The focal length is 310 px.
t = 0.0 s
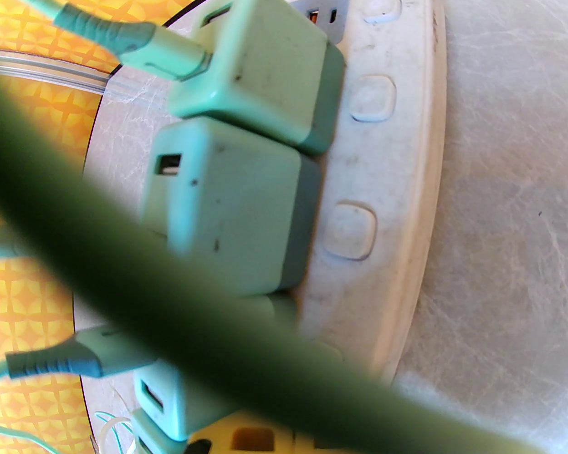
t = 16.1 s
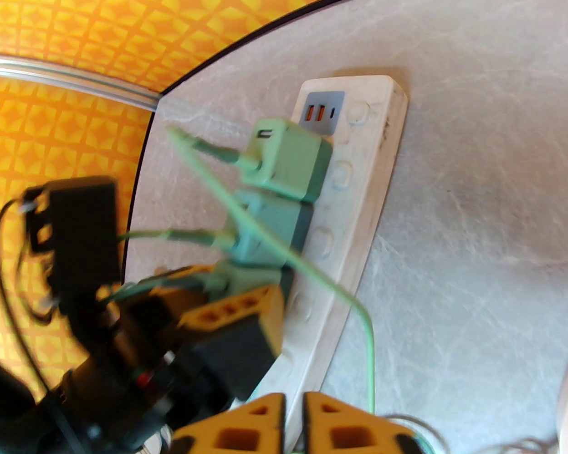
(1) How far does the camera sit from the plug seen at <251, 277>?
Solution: around 16.9 cm
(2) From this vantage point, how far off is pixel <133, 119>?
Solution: around 56.1 cm
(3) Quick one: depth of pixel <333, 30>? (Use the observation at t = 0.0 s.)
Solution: around 8.5 cm
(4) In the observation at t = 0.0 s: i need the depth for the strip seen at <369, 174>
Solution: around 7.9 cm
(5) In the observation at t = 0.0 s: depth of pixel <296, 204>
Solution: around 7.8 cm
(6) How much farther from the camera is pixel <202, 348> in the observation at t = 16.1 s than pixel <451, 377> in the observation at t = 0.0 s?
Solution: 3.7 cm
